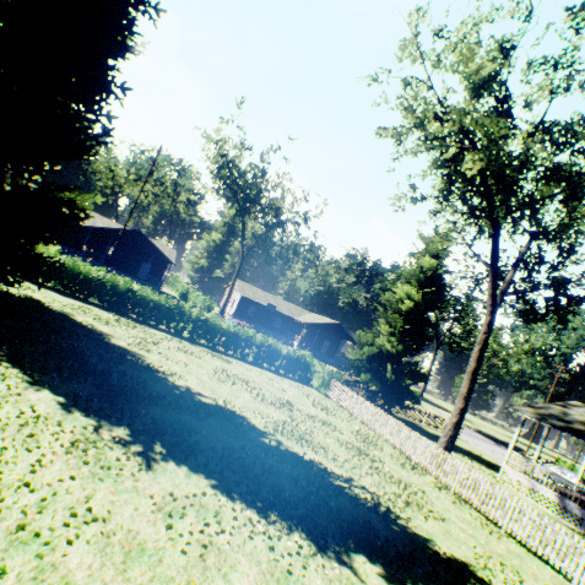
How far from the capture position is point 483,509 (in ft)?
50.3

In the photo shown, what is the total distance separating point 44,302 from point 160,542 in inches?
633

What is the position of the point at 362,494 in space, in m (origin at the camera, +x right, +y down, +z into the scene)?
(2.13, 6.24, 11.97)

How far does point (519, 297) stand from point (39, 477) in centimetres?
2517

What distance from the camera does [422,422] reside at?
36812mm

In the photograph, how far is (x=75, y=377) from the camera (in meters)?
11.2

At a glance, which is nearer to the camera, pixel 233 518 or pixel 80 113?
pixel 233 518

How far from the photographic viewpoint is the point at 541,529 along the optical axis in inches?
529

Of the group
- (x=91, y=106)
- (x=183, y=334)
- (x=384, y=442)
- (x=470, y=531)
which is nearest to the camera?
(x=470, y=531)

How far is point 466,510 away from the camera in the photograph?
15192 mm

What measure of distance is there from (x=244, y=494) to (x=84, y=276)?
65.9 feet

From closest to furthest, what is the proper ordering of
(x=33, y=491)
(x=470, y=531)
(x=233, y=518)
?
(x=33, y=491), (x=233, y=518), (x=470, y=531)

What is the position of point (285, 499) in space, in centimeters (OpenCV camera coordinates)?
(-19, 502, 933)

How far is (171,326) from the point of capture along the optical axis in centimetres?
2637

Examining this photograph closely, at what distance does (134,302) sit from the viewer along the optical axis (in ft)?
82.4

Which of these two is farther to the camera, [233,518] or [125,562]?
[233,518]

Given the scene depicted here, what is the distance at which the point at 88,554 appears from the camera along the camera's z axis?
518cm

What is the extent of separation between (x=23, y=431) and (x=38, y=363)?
419 centimetres

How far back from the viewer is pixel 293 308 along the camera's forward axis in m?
69.1

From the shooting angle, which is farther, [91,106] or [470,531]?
[91,106]

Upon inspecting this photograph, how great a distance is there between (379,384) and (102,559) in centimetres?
2806

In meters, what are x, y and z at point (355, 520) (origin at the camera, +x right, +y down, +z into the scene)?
(1.58, 5.82, 9.88)

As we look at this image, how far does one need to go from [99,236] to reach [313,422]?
43.7 metres
